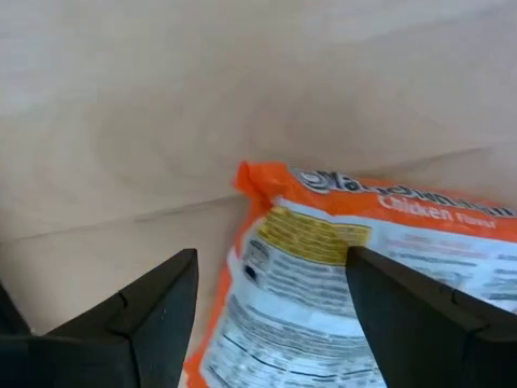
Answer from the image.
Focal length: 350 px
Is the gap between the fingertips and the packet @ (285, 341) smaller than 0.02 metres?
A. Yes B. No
B
